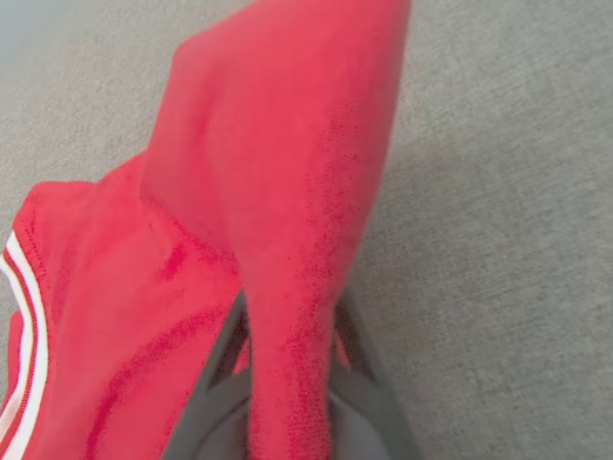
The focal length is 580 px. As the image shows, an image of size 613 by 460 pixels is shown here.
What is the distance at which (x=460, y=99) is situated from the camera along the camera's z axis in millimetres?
174

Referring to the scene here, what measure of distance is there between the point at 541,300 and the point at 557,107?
5.3cm

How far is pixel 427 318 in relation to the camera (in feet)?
0.509

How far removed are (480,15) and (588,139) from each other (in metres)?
0.058

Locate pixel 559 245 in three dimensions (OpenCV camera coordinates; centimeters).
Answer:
(6.2, 0.4, 14.5)

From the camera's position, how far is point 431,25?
0.192m

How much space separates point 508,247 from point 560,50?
0.060 meters

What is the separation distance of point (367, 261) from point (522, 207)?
0.045 m

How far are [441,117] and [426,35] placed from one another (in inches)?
1.35

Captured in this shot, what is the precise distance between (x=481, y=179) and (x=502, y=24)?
0.053m

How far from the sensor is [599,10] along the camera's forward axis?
0.161 m

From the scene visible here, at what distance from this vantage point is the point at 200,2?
0.960 feet

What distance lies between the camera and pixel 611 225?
0.140m

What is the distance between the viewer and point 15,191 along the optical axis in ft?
1.050

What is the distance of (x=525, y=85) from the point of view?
16.4 cm

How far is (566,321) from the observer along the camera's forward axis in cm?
13.8

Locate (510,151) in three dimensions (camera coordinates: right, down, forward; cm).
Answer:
(5.5, -2.1, 16.0)

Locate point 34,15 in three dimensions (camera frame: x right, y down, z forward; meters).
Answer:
(-0.360, -0.283, 0.739)
